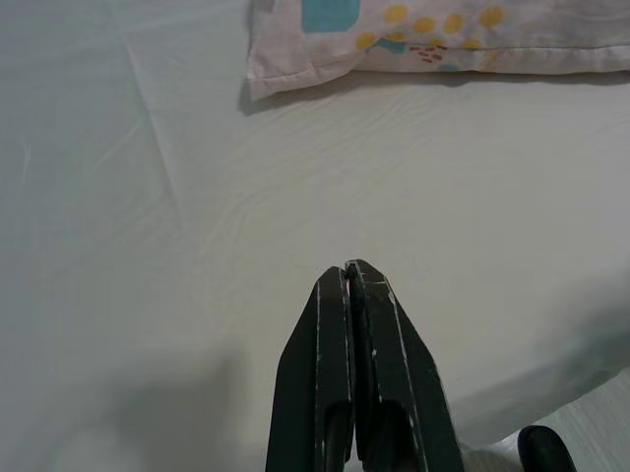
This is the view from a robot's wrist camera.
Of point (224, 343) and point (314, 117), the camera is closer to point (224, 343).
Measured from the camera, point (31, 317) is 378 millimetres away.
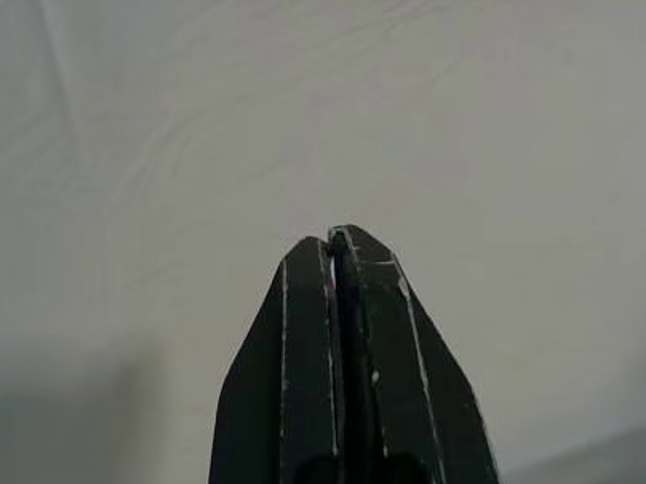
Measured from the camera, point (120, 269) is 339 millimetres away.
